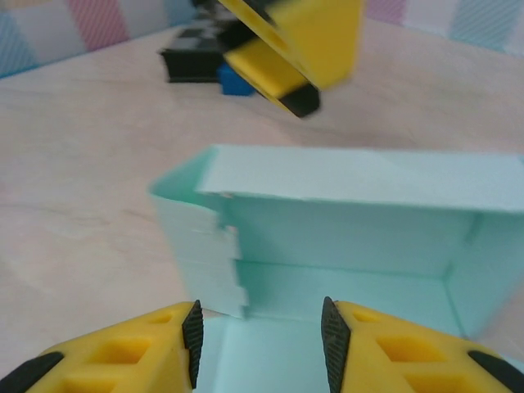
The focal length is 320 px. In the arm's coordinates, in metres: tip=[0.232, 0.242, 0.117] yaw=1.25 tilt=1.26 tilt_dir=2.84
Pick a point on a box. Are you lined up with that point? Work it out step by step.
Box: pixel (352, 221)
Where the gripper would land, going straight down: below the picture
Error right in the picture ≈ 0.050 m
Error up in the picture ≈ 0.084 m
Picture right, in the arm's axes = (cos(yaw), sin(yaw)) = (cos(1.25), sin(1.25)) = (0.315, 0.949)
Picture up, in the arm's axes = (-sin(yaw), cos(yaw)) = (-0.949, 0.315)
Move = error right × picture right + error up × picture up = 0.050 × (0.315, 0.949) + 0.084 × (-0.949, 0.315) = (-0.064, 0.074) m
Target = tip + move = (0.232, 0.242) + (-0.064, 0.074) = (0.168, 0.316) m
Distance to move = √((-0.064)² + 0.074²) = 0.098 m
Lined up (within 0.02 m)? 0.098 ≥ 0.02, so no
